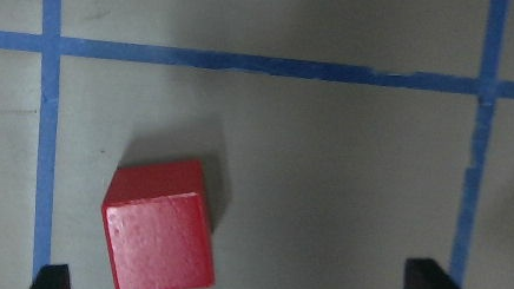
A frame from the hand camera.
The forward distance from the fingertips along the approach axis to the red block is 97 millimeters.
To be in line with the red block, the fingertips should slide 30 millimeters to the left.
